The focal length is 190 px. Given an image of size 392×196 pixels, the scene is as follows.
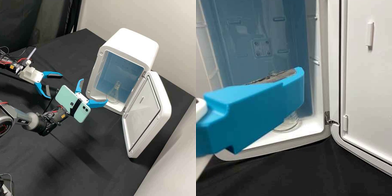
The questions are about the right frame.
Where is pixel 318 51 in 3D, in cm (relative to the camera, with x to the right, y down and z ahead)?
(4.9, -9.3, 37.0)

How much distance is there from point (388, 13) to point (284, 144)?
1.041 ft

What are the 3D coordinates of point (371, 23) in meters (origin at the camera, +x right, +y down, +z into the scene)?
(0.115, -0.110, 0.272)

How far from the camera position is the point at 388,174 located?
32.8 centimetres

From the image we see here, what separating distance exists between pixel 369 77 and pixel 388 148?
0.126 m

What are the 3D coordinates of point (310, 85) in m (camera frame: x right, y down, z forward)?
(0.041, -0.032, 0.465)

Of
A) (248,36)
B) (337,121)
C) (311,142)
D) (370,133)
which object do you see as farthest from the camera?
(248,36)

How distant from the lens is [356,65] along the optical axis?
1.037 ft

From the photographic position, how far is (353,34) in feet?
0.990

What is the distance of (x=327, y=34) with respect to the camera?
13.62 inches

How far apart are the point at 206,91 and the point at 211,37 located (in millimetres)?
109

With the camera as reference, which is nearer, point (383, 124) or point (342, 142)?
point (383, 124)

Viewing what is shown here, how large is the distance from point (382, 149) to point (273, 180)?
0.678ft

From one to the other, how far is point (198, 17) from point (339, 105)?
296 mm

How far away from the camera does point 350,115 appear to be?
1.188 ft

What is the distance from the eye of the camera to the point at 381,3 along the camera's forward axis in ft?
0.832

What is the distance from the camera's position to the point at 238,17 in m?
0.485

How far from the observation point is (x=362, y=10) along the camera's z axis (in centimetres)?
27.7

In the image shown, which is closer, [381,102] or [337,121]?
[381,102]

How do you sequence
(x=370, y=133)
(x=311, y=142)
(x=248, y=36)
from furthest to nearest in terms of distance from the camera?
1. (x=248, y=36)
2. (x=311, y=142)
3. (x=370, y=133)

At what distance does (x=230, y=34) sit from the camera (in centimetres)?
49.4

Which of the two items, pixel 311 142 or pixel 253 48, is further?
pixel 253 48

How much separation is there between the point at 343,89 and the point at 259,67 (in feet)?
0.927
